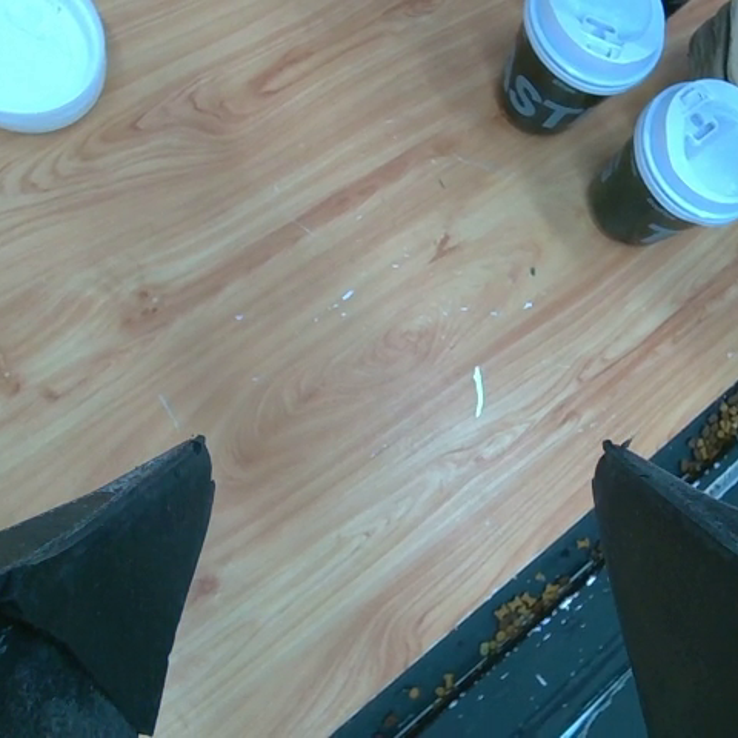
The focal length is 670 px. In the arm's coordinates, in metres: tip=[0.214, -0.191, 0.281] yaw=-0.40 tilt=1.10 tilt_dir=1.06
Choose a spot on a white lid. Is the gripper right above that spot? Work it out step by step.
White lid: pixel (598, 37)
Going straight down, the gripper lands at: (309, 488)
Offset right in the picture ≈ 0.150 m
Offset up in the picture ≈ 0.257 m
Picture right, in the arm's axes = (cos(yaw), sin(yaw)) = (cos(-0.40), sin(-0.40)) = (0.921, -0.389)
Picture up, in the arm's axes = (-sin(yaw), cos(yaw)) = (0.389, 0.921)
Move = offset right · picture right + offset up · picture up = 0.150 · (0.921, -0.389) + 0.257 · (0.389, 0.921) = (0.238, 0.178) m
Target = tip + move = (0.214, -0.191) + (0.238, 0.178) = (0.452, -0.013) m
Distance to move = √(0.238² + 0.178²) = 0.297 m
Lined up (within 0.02 m)? 0.297 ≥ 0.02, so no
